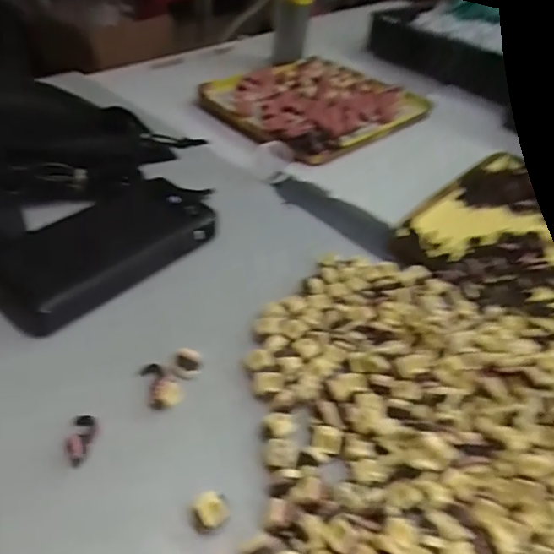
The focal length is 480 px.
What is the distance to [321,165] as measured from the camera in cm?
49.6

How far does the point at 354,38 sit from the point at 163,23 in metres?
1.639

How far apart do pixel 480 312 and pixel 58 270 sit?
0.952ft

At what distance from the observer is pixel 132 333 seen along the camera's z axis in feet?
1.038

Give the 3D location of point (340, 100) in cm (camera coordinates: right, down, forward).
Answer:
(7.6, -21.0, 57.4)

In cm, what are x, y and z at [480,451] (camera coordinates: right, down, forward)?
(11.1, 9.5, 26.1)

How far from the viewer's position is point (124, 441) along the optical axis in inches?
10.29

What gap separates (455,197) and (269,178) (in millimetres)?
182

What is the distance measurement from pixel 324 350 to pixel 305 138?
0.869 feet

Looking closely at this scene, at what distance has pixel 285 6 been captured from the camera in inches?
24.13

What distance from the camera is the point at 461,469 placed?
0.258m

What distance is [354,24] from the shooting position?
0.971 metres

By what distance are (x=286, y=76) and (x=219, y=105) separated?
0.384 ft

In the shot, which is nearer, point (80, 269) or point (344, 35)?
point (80, 269)

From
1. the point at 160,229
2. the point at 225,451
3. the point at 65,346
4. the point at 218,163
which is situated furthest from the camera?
the point at 218,163

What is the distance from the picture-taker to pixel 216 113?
558 millimetres

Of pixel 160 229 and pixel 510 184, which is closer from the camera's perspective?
pixel 160 229

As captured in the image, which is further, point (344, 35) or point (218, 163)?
point (344, 35)

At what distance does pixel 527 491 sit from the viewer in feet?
0.814

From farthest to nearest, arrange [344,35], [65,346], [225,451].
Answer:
[344,35]
[65,346]
[225,451]

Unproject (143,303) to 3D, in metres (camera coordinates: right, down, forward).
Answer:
(-0.093, 0.019, 0.336)

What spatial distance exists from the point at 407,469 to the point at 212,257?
0.681 feet

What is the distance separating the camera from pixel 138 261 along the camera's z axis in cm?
33.6
